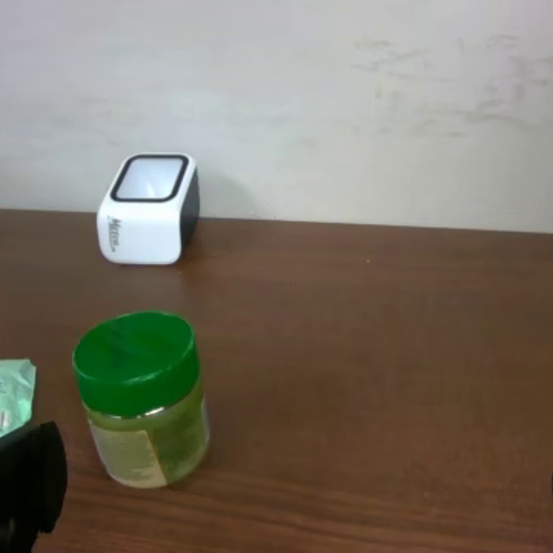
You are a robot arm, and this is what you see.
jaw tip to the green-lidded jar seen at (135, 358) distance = 187 mm
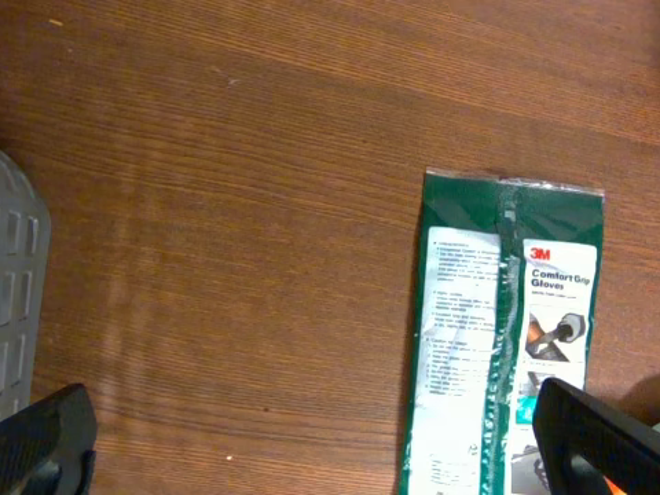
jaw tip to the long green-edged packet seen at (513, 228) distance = 276 mm
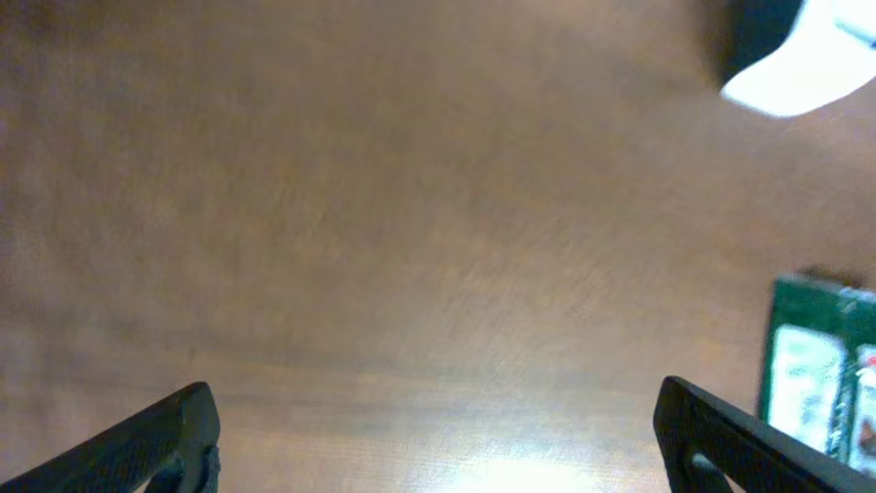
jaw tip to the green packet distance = 399 mm
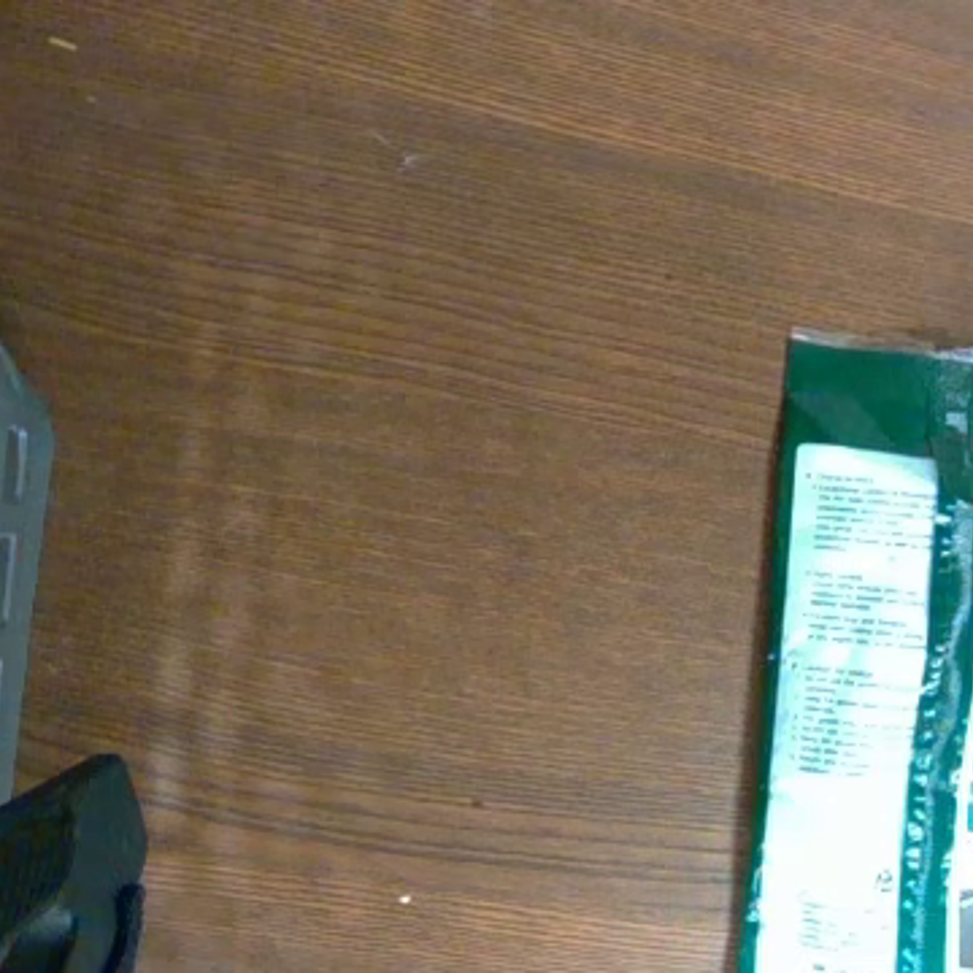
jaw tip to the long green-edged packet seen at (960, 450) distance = 275 mm
